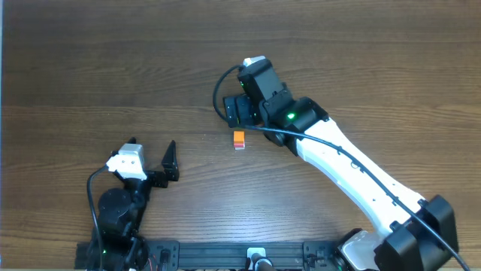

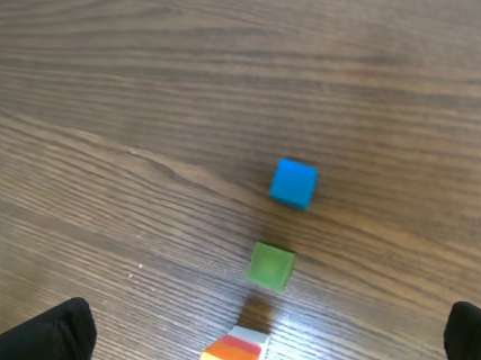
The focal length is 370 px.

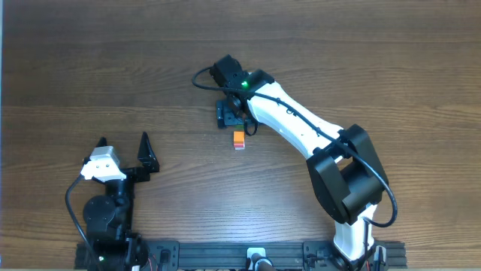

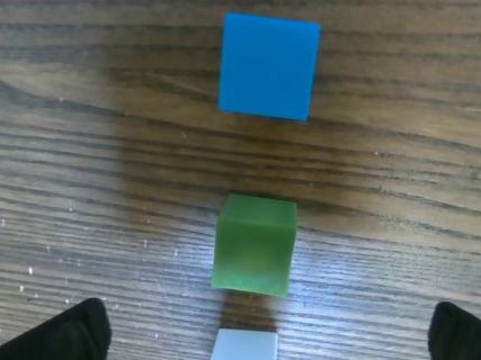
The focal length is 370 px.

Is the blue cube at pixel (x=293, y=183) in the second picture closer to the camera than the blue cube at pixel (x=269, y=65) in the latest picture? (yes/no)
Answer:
no
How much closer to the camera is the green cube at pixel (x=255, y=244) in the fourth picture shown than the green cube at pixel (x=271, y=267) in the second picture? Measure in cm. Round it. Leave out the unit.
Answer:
12
